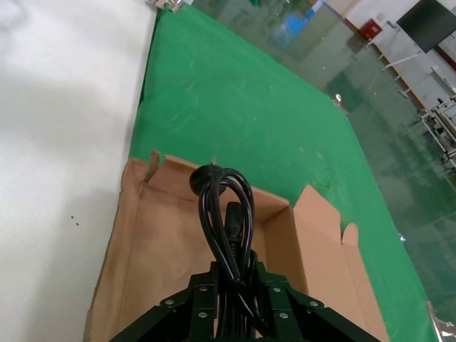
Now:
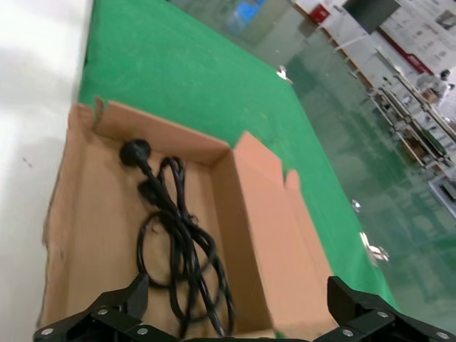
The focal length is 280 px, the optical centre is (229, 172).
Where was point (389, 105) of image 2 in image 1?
[442, 129]
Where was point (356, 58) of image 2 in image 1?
[408, 77]
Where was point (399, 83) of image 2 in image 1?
[455, 106]
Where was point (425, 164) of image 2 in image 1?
out of view
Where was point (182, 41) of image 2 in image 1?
[238, 70]
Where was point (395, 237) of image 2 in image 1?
[442, 277]
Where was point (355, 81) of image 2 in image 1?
[405, 101]
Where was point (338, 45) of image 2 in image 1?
[389, 63]
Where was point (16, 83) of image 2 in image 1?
[72, 125]
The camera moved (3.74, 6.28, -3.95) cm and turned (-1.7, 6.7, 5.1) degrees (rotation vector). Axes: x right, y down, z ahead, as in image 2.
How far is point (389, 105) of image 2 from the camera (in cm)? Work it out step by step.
In image 1: (442, 129)
Lens distortion: small
Corrected for the turn = (442, 129) rotated by (1.7, -6.7, -5.1) degrees = (391, 108)
Shift in y = 108 - 105 = 3 px, too small to triangulate
Depth ~ 571.7 cm
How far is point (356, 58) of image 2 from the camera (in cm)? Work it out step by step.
In image 1: (408, 77)
Lens distortion: small
Corrected for the turn = (408, 77) rotated by (1.7, -6.7, -5.1) degrees = (358, 60)
Shift in x = 358 - 356 = 2 px, too small to triangulate
Depth ~ 637.0 cm
